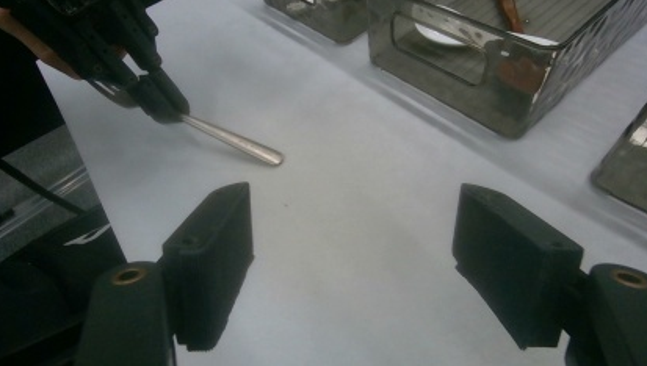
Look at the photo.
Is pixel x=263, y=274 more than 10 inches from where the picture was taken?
no
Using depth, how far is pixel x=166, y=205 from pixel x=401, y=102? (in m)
The distance is about 0.205 metres.
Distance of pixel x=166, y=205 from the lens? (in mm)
About 262 millimetres.
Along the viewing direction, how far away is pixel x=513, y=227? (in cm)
7.6 centimetres from the camera.
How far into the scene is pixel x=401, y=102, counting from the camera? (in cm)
Pixel x=401, y=102 sits about 28.2 centimetres away.
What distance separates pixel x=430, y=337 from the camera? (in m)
0.182 metres.
